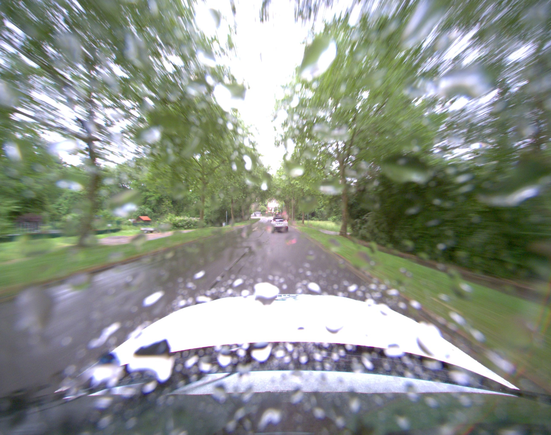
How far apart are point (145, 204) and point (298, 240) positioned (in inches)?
2513

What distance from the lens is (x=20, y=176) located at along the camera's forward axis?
91.7 ft

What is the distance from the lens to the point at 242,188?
4022 cm

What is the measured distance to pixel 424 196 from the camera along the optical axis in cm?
1294

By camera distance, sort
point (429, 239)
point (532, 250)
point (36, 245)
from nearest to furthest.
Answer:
point (532, 250), point (429, 239), point (36, 245)

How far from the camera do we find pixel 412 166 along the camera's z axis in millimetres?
13698

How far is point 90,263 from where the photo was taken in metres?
6.20

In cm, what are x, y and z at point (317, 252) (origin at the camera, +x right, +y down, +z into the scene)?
(161, 150, 865)

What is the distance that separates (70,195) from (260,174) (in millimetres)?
51423

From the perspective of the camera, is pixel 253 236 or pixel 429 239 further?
pixel 253 236

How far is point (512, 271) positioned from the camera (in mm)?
9371

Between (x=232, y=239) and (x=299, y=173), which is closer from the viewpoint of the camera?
(x=232, y=239)

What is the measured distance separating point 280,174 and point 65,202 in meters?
56.2

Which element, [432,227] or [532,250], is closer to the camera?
[532,250]

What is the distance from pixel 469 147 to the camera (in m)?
6.93

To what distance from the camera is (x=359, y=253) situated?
25.9ft

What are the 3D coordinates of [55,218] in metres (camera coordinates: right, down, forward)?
(-37.32, 0.33, 34.38)

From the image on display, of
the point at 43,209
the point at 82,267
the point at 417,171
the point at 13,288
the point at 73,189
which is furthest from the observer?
the point at 73,189

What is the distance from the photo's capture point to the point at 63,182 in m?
33.2

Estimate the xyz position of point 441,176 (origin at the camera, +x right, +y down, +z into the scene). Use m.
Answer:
(10.13, -2.43, 12.87)

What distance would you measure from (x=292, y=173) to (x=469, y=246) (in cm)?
1527

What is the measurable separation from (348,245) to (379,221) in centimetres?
1193

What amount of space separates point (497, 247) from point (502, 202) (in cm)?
209
